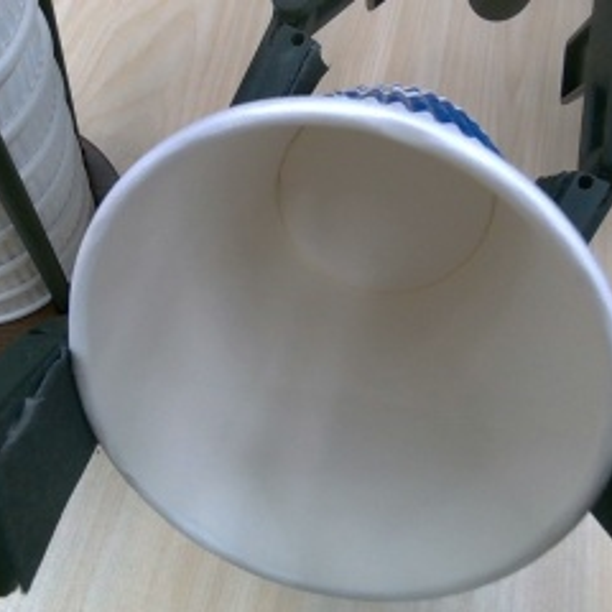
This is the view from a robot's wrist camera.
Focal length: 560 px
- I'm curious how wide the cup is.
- 7.7cm
